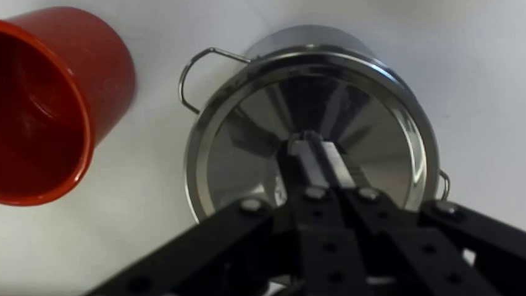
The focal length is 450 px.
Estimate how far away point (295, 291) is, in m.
0.095
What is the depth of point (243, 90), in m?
0.176
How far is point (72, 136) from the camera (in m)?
0.282
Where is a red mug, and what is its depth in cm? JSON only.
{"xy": [13, 110], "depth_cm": 27.3}
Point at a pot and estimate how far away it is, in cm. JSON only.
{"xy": [308, 34], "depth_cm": 24.4}
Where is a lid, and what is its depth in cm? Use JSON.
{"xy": [380, 147], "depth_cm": 18.1}
